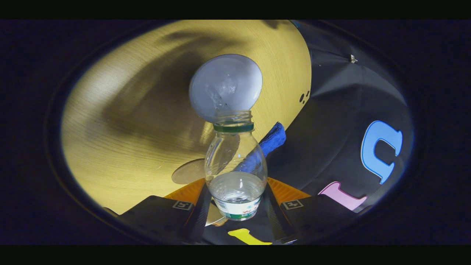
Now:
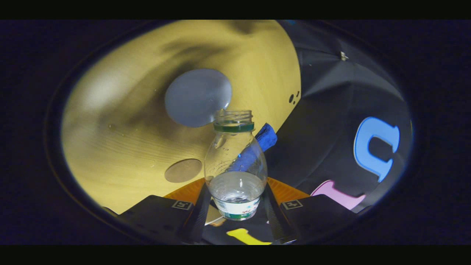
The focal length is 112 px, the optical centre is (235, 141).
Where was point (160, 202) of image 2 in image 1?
on the gripper
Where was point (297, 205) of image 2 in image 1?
on the gripper
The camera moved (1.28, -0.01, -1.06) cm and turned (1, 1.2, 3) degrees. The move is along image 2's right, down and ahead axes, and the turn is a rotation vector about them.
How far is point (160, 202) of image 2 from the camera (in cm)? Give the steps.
In image 1: it moves with the camera, so can't triangulate
Depth by eye ≈ 6.3 cm
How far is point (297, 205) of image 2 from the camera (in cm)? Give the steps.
In image 1: it moves with the camera, so can't triangulate
Depth by eye ≈ 6.5 cm
